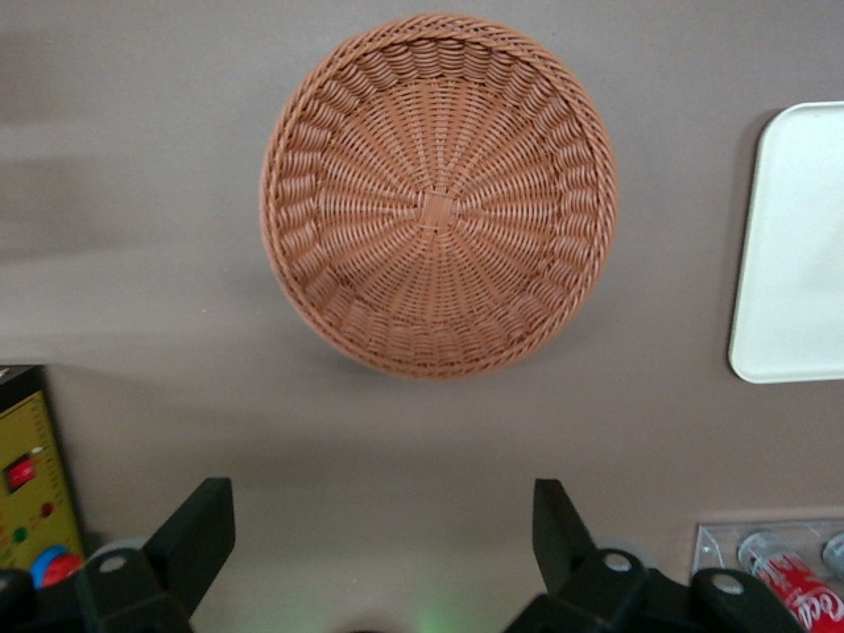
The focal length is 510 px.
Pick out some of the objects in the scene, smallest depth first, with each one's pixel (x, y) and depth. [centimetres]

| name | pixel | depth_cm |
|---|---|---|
| round wicker basket | [438, 193] | 45.5 |
| yellow control box | [40, 534] | 49.3 |
| white plastic tray | [789, 325] | 51.0 |
| red soda can | [765, 555] | 54.9 |

